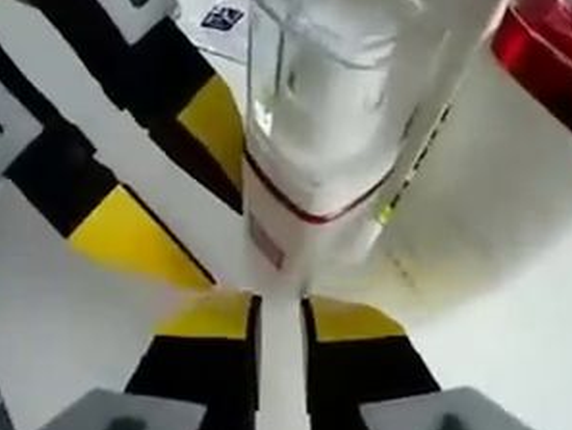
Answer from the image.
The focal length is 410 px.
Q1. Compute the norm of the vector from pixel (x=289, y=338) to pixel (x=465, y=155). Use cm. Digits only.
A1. 10.1

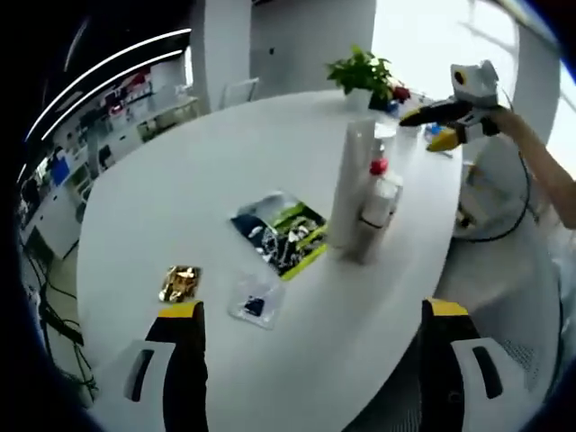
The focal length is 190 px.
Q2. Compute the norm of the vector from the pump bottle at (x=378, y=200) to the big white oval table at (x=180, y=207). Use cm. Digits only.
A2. 35.8

